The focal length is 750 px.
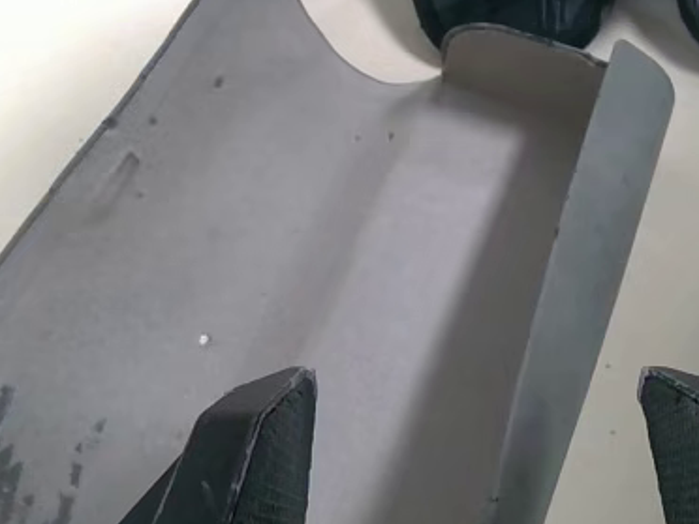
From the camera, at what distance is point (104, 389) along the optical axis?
15.7 cm

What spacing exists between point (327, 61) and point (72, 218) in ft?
0.290

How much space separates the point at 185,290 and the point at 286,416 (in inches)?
3.40

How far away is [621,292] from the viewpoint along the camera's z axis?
16.1cm

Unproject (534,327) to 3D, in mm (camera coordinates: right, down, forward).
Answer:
(30, 11, 116)

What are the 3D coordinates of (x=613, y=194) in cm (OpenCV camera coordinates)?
(5.3, -1.4, 14.5)

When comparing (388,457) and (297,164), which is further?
(297,164)

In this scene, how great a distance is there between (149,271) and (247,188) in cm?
3.3

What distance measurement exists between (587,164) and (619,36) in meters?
0.083

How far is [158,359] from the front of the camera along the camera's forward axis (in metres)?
0.163

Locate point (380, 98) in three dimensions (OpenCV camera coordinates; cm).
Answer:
(0.9, -4.3, 20.1)

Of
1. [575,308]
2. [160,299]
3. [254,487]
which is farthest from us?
[160,299]

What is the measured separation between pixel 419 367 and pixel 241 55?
0.290 feet

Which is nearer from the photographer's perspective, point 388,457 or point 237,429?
point 237,429

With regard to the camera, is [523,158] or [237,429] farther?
[523,158]

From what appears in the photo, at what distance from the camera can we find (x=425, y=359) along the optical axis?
158mm

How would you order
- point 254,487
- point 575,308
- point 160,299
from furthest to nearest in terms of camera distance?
point 160,299
point 575,308
point 254,487

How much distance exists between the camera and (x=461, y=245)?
0.173 m

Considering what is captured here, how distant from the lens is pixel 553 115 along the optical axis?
0.608 feet

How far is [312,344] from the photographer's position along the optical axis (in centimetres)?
16.3

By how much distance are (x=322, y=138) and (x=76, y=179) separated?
6.6 centimetres

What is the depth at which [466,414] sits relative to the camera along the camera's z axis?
14.9 cm

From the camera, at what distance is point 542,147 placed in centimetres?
18.5
